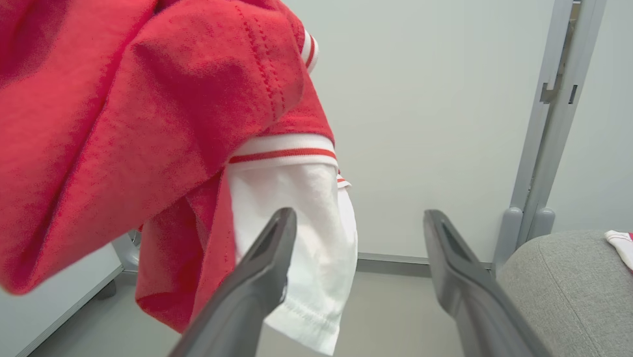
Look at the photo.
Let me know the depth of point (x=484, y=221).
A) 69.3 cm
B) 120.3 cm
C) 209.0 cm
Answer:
A
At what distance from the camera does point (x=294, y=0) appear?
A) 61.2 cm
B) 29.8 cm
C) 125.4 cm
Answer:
A
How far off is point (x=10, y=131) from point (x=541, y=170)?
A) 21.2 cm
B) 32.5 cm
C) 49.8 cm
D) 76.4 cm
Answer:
D
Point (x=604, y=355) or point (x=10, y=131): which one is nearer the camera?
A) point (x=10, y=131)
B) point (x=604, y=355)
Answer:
A
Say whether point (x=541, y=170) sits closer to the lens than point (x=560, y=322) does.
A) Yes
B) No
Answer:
B
